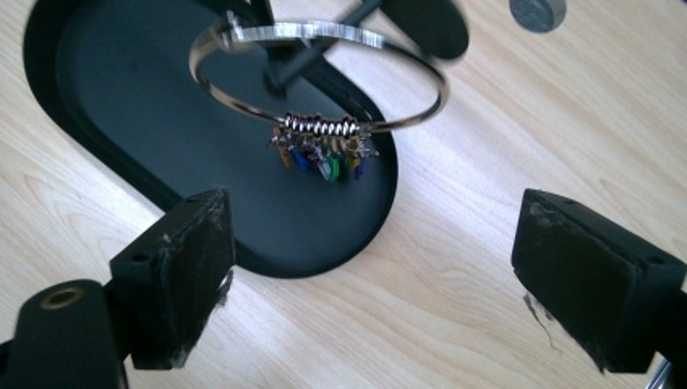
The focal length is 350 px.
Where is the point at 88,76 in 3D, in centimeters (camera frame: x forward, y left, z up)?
(28.0, 20.4, 9.4)

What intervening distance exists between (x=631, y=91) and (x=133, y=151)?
1.376 ft

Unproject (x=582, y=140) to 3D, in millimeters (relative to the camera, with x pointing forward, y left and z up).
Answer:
(297, -204, 46)

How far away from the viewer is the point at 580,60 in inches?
11.92

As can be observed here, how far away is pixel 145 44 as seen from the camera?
0.285 metres

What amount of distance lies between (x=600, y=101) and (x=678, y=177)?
0.092m

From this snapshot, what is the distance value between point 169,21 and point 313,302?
0.256 m

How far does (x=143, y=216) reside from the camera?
27.4cm

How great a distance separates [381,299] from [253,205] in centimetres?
12.5

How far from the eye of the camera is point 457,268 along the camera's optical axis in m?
0.282

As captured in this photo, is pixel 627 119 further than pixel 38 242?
Yes

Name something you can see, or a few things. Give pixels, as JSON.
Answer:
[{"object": "key ring", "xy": [320, 76]}]

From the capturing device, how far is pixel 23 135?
0.275 metres

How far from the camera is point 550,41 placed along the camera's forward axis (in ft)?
0.993

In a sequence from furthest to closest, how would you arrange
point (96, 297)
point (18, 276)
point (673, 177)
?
point (673, 177) > point (18, 276) > point (96, 297)

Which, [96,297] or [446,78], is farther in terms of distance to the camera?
[446,78]

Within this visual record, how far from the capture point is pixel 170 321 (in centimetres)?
6.5

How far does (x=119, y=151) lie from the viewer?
27.6cm
